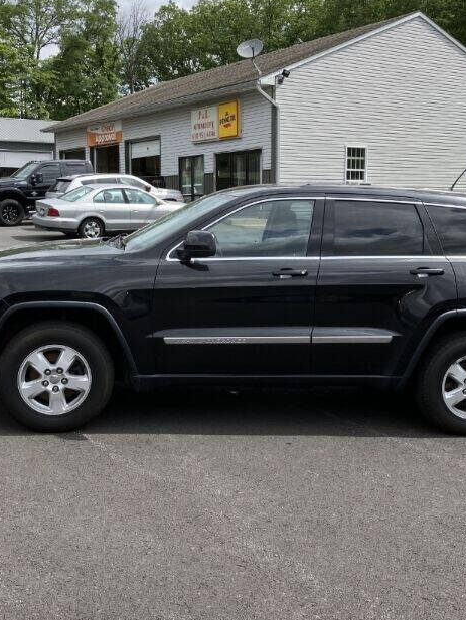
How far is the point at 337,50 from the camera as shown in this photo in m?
25.9

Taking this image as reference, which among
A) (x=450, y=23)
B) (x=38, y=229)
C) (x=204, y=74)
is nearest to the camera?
(x=38, y=229)

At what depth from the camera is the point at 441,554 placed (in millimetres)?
3727

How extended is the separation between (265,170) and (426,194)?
65.1ft

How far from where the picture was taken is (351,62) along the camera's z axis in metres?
26.3

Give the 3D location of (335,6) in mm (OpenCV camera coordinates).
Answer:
(6167, -18260, 49629)

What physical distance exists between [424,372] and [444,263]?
736 mm

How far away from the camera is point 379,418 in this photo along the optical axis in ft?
19.5

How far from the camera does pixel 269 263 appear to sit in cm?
549

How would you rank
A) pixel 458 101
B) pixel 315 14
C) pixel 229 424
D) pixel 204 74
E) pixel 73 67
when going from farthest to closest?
1. pixel 73 67
2. pixel 315 14
3. pixel 204 74
4. pixel 458 101
5. pixel 229 424

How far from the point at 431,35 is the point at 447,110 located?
2529 mm

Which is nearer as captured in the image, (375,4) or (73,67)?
(375,4)

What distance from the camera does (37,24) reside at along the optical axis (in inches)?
2747

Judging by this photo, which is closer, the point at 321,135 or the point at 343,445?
the point at 343,445

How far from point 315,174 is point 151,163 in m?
8.24

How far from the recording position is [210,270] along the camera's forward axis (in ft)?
17.8

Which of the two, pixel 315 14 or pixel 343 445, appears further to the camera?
pixel 315 14

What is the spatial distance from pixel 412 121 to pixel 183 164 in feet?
26.3

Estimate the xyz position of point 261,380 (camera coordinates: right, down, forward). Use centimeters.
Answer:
(18, 46, 550)

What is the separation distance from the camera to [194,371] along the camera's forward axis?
5.45 m

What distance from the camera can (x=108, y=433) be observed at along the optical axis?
17.8 feet

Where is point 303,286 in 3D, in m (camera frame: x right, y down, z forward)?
(0.46, -0.15, 5.45)

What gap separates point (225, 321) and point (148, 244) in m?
0.74
